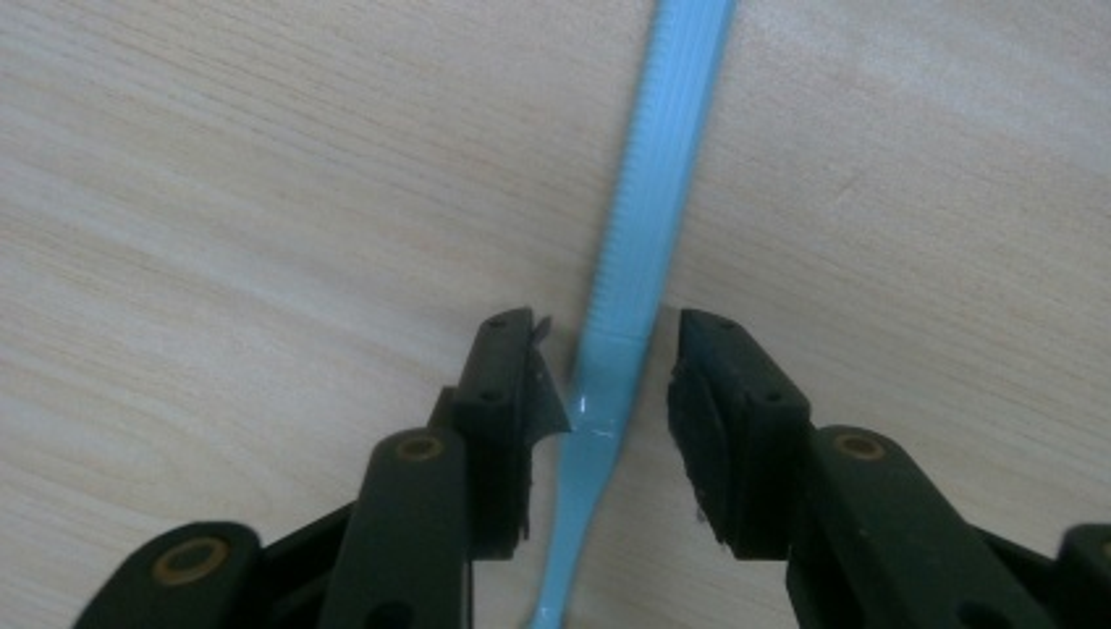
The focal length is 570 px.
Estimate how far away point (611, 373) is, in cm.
11.4
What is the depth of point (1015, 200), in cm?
10.2
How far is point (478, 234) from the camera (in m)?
0.111
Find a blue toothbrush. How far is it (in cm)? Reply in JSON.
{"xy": [627, 289], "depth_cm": 11.0}
